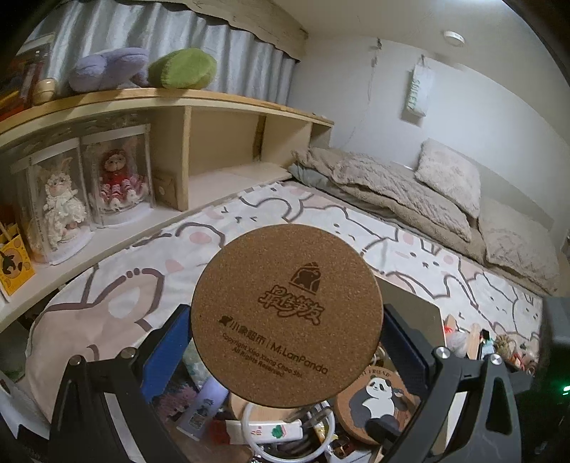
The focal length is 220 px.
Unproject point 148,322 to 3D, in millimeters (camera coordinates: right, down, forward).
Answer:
(-181, 105, 242)

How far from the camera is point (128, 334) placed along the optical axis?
21.7 cm

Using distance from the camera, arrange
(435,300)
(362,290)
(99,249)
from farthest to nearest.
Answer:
(435,300) → (99,249) → (362,290)

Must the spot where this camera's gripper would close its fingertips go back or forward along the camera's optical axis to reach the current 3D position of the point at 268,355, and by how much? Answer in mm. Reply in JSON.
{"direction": "back", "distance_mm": 42}

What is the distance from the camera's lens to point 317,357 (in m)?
0.087

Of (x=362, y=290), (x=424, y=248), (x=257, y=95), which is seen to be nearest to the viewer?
(x=362, y=290)

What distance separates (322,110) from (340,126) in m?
0.151

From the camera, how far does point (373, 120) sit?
3.399ft

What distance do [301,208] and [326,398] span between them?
651 millimetres

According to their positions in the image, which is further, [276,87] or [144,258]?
[276,87]

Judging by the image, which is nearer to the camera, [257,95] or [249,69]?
[249,69]

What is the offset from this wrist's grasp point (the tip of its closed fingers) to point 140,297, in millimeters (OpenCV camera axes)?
(-212, 44, 140)

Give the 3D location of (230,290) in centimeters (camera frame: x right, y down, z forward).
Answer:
(-2.6, 2.3, 10.5)

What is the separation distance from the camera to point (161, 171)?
0.440m

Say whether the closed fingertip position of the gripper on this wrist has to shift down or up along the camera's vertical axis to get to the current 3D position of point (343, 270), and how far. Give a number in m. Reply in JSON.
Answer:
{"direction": "up", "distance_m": 0.022}

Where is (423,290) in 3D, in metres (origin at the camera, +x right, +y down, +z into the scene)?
(0.354, 0.116, 0.462)

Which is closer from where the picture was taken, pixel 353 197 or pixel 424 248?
pixel 424 248

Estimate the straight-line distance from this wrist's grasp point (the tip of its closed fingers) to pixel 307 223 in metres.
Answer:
0.510

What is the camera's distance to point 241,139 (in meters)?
0.921

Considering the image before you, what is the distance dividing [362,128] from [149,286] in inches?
50.35

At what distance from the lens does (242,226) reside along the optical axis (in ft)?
1.728

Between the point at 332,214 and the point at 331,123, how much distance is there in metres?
0.741

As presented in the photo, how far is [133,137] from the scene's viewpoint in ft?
1.178

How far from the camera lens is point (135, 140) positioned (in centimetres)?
36.6

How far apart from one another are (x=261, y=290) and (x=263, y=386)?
4.6 cm

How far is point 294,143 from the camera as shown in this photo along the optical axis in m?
0.968

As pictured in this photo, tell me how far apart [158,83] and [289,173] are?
0.701 m
